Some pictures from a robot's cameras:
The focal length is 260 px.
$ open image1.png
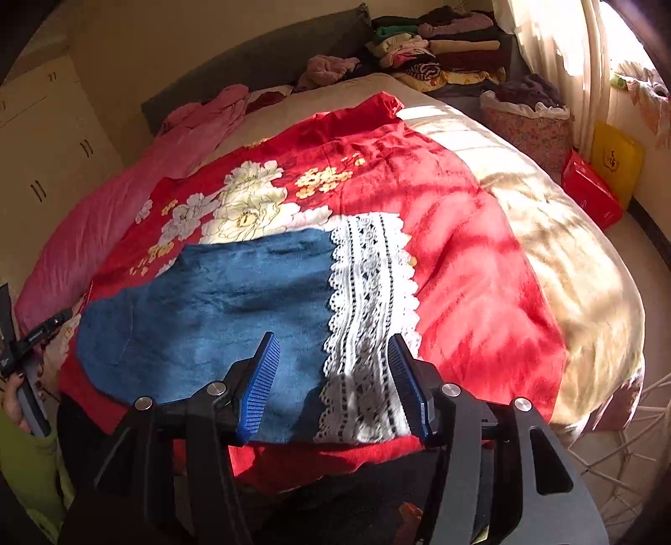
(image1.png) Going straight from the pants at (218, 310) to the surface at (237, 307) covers twenty-five millimetres.
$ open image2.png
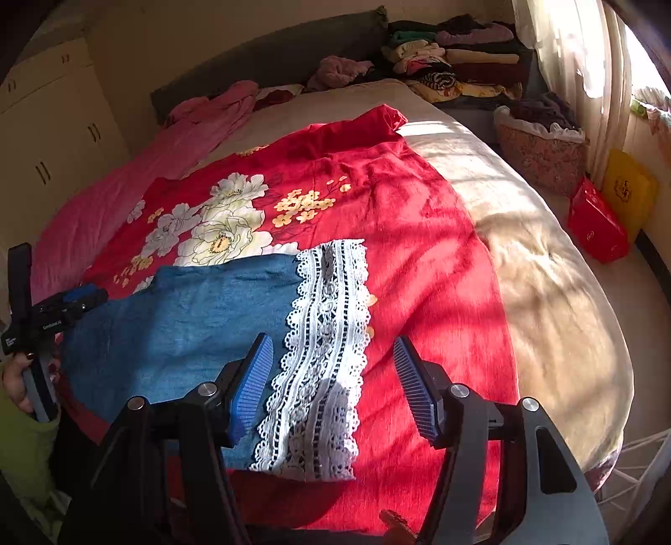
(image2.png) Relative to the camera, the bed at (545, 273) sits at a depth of two hundred four millimetres.
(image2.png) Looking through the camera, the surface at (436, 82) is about one thousand seventy-four millimetres away.
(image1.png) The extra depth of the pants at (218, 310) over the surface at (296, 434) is one hundred four millimetres.
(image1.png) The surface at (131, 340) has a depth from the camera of two hundred seventy-one millimetres.
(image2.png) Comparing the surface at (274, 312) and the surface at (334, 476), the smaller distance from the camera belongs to the surface at (334, 476).
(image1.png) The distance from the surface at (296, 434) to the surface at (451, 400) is one hundred twenty-three millimetres.
